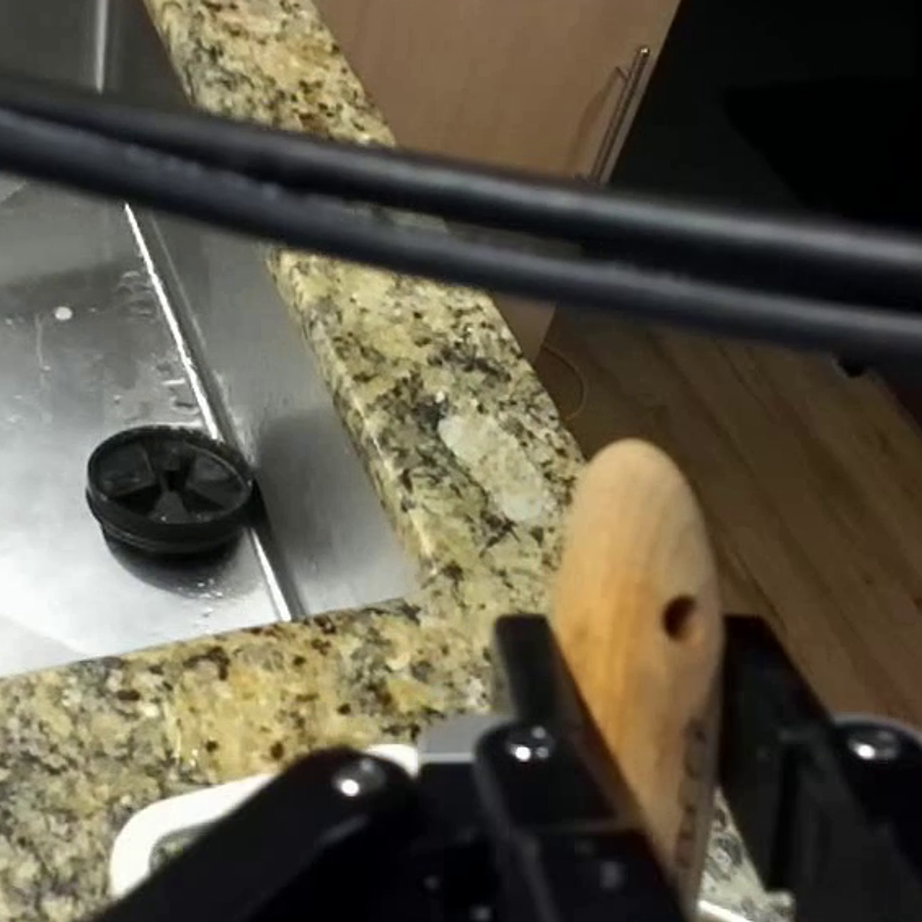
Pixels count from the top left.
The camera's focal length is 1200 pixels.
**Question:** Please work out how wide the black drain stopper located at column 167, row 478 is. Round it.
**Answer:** roughly 8 centimeters

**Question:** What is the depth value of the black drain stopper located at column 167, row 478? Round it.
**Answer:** roughly 62 centimeters

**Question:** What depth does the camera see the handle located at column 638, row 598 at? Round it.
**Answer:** roughly 16 centimeters

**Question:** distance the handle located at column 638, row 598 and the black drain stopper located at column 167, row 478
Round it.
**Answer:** roughly 50 centimeters

